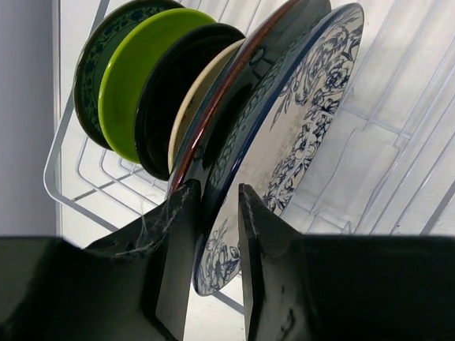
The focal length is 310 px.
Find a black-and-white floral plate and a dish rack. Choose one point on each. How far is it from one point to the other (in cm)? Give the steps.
Black-and-white floral plate: at (320, 57), depth ≈ 20.6 cm
Dish rack: at (396, 169), depth ≈ 31.2 cm
Gap in the image plane ≈ 13.4 cm
Depth gap = 31.2 − 20.6 = 10.6 cm
Total distance = √(gap in the image plane² + depth gap²) = √(13.4² + 10.6²) = 17.1 cm
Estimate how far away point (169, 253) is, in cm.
8.6
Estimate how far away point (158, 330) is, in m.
0.082
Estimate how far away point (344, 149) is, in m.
0.323
